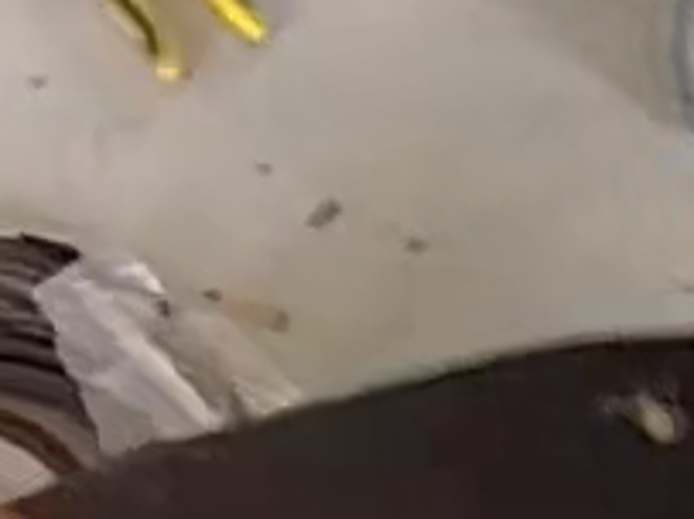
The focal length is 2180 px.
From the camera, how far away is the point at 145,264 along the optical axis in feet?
3.85

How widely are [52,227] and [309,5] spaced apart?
217 millimetres

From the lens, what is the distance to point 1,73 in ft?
4.07

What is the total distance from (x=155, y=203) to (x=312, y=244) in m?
0.09

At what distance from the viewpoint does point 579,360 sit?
60.5 centimetres

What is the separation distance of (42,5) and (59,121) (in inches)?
3.75

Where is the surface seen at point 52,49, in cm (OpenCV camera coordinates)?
(-16.9, -12.1, 124.9)

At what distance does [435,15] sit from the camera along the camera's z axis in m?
1.28

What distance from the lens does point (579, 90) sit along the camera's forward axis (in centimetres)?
126.2

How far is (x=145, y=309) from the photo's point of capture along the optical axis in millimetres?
1153

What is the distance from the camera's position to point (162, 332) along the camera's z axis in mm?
1153

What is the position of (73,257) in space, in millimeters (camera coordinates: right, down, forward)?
(-146, -1, 1160)

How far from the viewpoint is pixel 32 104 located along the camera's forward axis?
121.9 cm

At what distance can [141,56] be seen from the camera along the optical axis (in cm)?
123.8

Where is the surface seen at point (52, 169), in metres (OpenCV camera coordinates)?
(-0.163, -0.050, 1.205)
